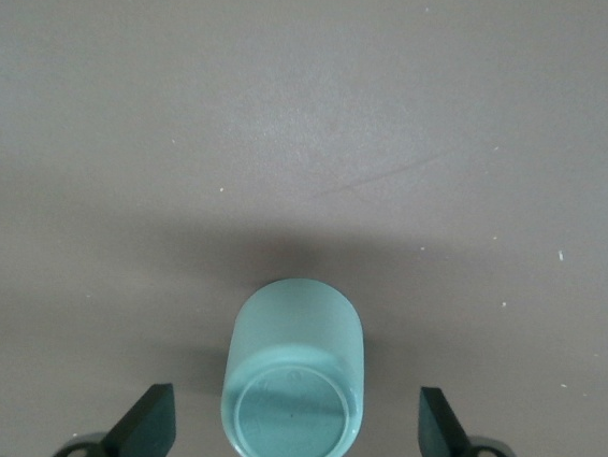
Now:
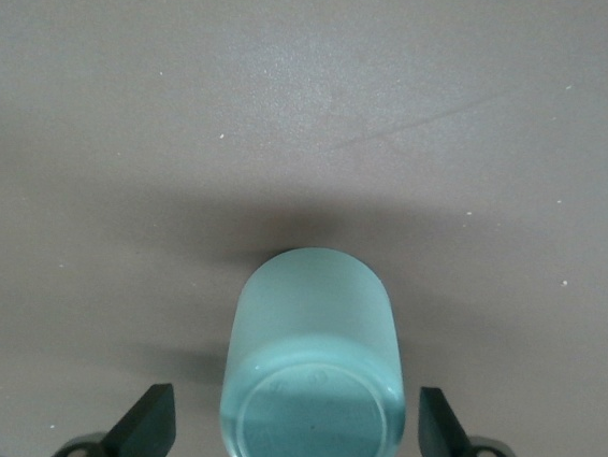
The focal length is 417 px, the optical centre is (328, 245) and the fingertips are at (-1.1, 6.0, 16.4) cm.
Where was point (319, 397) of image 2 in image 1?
[295, 392]
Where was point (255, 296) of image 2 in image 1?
[250, 316]
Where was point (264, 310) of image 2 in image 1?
[257, 326]
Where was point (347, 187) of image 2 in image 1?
[323, 229]
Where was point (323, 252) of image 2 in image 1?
[306, 281]
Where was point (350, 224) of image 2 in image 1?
[327, 258]
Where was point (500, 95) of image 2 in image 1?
[443, 154]
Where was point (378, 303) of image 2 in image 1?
[349, 322]
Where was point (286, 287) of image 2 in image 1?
[275, 309]
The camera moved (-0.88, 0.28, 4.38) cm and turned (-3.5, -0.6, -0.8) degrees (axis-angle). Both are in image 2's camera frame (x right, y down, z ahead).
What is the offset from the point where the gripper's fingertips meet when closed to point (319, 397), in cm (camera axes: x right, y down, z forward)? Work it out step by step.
Same point in image 1: (295, 392)
Lens distortion: small
Without the rotation = (295, 392) rotated by (3.5, 0.6, 0.8) degrees = (298, 363)
Shift in y = 363 - 397 = -34 px
Pixels from centre = 363 - 245 = 118 px
Depth = (focal length × move down - pixels from centre × move ahead) / shift = (417 × 0.28 - 118 × 4.38) / (-34) = (116.76 - 516.84) / (-34) = -400.08 / (-34) = 11.8 cm
Right of the camera = (x - centre x) × depth / focal length = (319 - 328) × 11.8 / 417 = -0.3 cm
Down from the camera = (y - centre y) × depth / focal length = (397 - 245) × 11.8 / 417 = 4.3 cm
Offset = (right, down, depth) - fingertips = (-0.3, 4.3, 11.8) - (-1.1, 6.0, 16.4) = (0.8, -1.7, -4.6) cm
Between the fingers? no
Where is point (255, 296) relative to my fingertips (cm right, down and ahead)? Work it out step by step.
Same point in image 1: (250, 316)
Lens distortion: small
Without the rotation = (250, 316) rotated by (3.5, 0.6, 0.8) degrees = (254, 289)
Shift in y = 289 - 296 = -7 px, too small to triangulate
Depth by eye ≈ 16.7 cm
Right of the camera = (x - centre x) × depth / focal length = (255 - 328) × 16.7 / 417 = -2.9 cm
Down from the camera = (y - centre y) × depth / focal length = (296 - 245) × 16.7 / 417 = 2.0 cm
Offset = (right, down, depth) - fingertips = (-2.9, 2.0, 16.7) - (-1.1, 6.0, 16.4) = (-1.8, -4.0, 0.3) cm
Between the fingers? no
